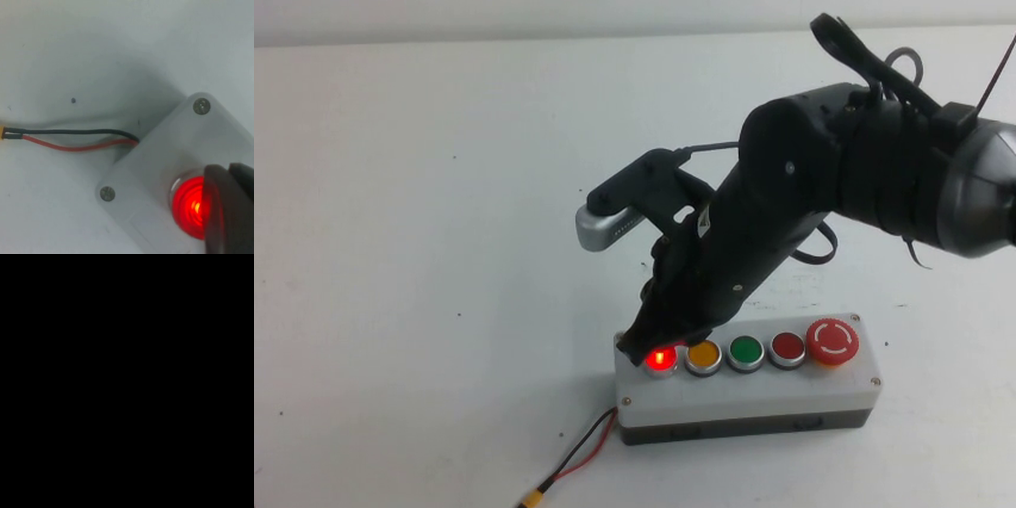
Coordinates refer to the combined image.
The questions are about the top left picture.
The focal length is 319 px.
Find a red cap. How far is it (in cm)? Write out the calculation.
Location: (191, 206)
Endpoints: (187, 180), (188, 233)
Apparent span = sqrt((188 - 187)^2 + (233 - 180)^2) = 53 px
Physical span ≈ 2.3 cm
Distance from the camera = focal length * physical span / apparent span = 319 * 2.3 / 53 = 13.8 cm
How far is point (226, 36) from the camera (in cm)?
20.8
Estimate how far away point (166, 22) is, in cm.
21.4
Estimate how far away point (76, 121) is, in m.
0.226
